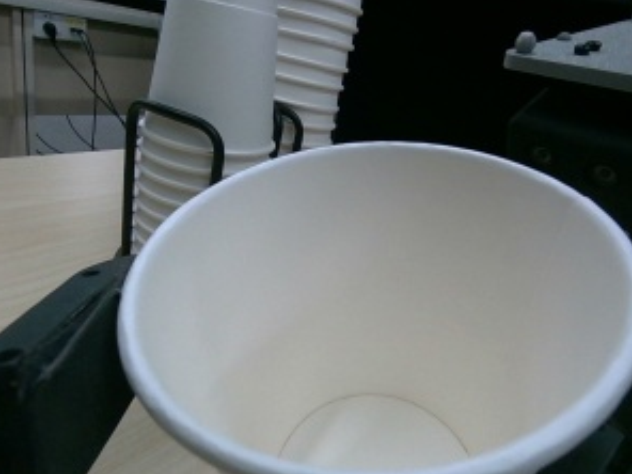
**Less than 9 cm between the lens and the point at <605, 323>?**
Yep.

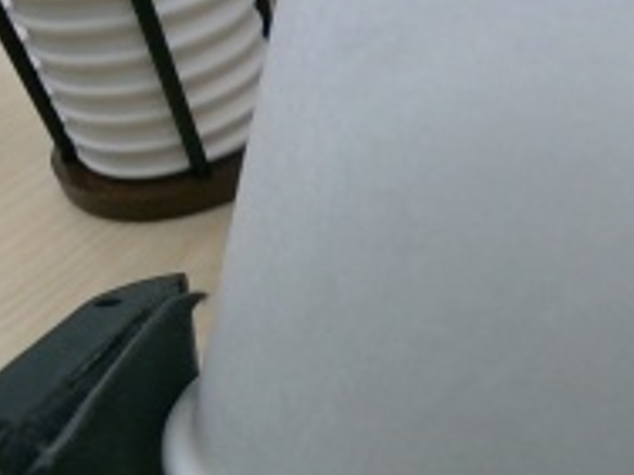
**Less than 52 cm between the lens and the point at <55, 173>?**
Yep.

